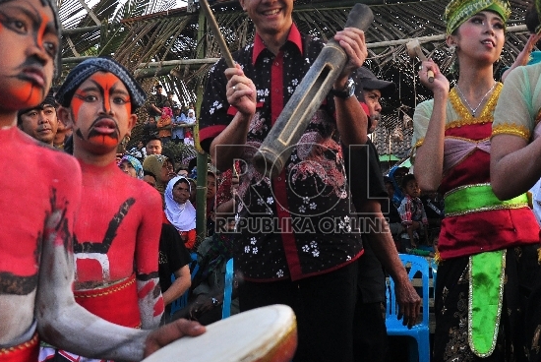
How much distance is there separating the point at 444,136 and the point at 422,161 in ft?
0.54

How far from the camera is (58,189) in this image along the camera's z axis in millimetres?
2101

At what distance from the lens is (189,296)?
6.63 metres

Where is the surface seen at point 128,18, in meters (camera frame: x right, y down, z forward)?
(-1.93, -2.22, 11.49)

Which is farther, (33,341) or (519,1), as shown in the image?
(519,1)

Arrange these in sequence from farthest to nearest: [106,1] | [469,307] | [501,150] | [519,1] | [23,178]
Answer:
[106,1]
[519,1]
[469,307]
[501,150]
[23,178]

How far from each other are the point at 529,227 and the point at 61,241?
8.02 feet

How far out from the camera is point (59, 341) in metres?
2.05

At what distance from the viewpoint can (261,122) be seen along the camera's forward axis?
3.53 m

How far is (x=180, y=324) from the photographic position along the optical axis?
1960 mm

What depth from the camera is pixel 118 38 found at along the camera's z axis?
34.8 feet

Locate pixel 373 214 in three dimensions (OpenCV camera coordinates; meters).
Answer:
(0.53, 0.17, 4.27)

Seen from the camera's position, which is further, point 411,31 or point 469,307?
point 411,31

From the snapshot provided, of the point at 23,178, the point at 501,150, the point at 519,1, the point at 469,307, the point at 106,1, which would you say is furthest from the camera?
the point at 106,1

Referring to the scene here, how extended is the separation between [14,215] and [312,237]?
164 centimetres

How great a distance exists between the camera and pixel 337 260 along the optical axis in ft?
11.2

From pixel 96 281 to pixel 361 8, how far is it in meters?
1.53

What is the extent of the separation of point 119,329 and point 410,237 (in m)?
8.01

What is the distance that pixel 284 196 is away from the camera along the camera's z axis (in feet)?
11.3

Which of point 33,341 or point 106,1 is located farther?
point 106,1

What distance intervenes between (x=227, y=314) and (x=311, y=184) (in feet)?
10.7

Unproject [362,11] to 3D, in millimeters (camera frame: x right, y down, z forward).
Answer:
(353, -651, 3199)

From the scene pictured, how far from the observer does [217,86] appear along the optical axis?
366 cm
